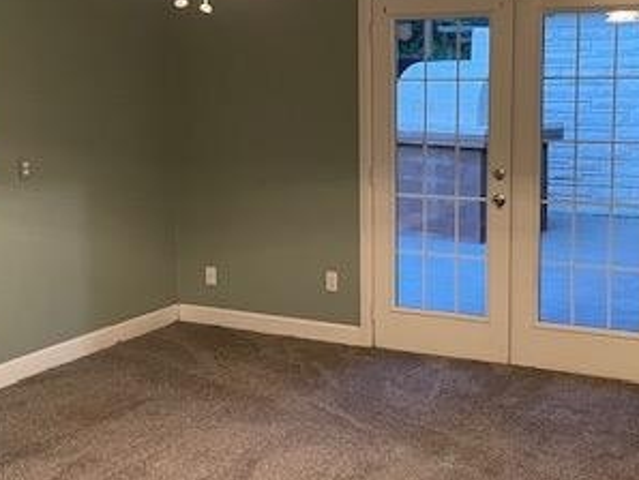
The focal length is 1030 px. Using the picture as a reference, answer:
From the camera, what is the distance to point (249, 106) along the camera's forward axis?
5.62m

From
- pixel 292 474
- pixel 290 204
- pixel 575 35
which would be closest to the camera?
pixel 292 474

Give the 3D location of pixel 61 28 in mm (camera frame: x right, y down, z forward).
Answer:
(-1272, -1041, 5037)

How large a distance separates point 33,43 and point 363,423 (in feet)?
7.76

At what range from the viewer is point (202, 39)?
224 inches

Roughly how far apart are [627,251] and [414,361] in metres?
1.19

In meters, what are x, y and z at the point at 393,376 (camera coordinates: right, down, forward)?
(0.36, 0.66, 5.03)

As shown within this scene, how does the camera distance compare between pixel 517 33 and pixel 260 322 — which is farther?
pixel 260 322

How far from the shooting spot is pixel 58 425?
4404 millimetres

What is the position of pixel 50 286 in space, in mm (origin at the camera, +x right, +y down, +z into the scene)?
(-1339, 228, 5132)

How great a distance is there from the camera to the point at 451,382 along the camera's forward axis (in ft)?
16.2

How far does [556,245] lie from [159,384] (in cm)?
202

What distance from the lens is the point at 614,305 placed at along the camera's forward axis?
4.90 meters

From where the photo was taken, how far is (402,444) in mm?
4177

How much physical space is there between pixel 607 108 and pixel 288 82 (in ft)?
5.57

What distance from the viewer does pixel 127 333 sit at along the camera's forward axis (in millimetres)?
5657

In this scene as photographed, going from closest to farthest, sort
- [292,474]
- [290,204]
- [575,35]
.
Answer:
1. [292,474]
2. [575,35]
3. [290,204]

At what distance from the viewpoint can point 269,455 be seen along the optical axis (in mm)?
4079

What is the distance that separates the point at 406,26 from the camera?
515 centimetres

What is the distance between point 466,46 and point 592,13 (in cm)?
63

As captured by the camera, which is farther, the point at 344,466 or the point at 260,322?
the point at 260,322

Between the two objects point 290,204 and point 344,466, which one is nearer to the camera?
point 344,466

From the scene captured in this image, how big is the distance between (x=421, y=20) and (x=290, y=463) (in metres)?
2.32
